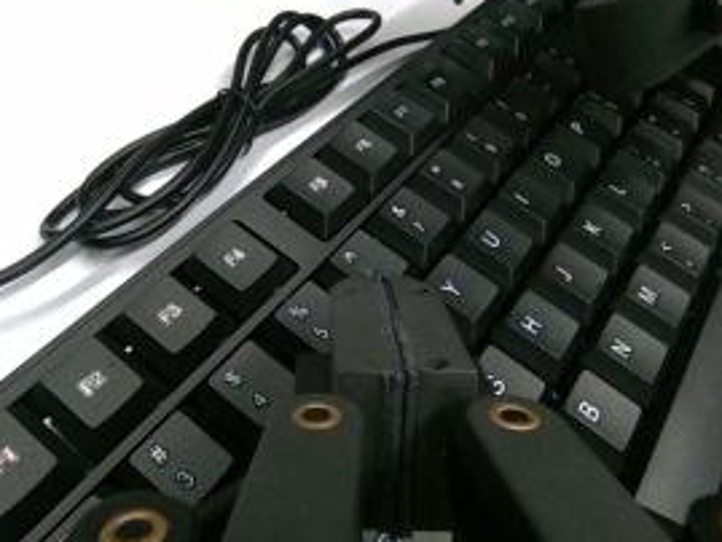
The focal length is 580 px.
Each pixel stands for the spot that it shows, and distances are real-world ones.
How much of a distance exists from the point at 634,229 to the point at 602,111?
0.146 ft

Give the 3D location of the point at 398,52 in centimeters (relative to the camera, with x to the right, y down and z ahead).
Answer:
(1.3, -7.8, 21.1)

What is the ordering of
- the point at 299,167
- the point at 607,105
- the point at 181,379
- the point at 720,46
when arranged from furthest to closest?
the point at 720,46, the point at 607,105, the point at 299,167, the point at 181,379

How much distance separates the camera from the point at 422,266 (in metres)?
0.136

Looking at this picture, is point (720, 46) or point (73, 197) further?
point (720, 46)

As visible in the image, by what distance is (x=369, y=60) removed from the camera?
205mm

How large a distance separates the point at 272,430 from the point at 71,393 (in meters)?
0.054

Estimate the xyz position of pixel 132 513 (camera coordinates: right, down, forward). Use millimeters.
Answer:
(-22, 23, 54)

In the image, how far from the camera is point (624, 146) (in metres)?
0.175

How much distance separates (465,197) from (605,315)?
43 millimetres

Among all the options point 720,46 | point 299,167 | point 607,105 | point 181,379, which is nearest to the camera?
point 181,379

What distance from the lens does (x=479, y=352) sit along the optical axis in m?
0.127

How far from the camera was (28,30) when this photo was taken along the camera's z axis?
183 mm

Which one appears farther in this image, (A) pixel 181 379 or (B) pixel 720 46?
(B) pixel 720 46

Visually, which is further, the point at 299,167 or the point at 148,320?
the point at 299,167

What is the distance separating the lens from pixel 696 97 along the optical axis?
0.198m

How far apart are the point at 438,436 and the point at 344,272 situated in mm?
55

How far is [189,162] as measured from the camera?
0.488ft

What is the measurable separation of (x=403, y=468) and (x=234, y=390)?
4.1 centimetres

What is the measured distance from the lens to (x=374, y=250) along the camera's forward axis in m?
0.131

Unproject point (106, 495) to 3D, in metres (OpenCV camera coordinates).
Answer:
(-0.043, 0.038, 0.095)

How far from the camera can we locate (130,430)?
10.1 cm

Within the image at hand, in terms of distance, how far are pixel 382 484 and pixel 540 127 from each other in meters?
0.127
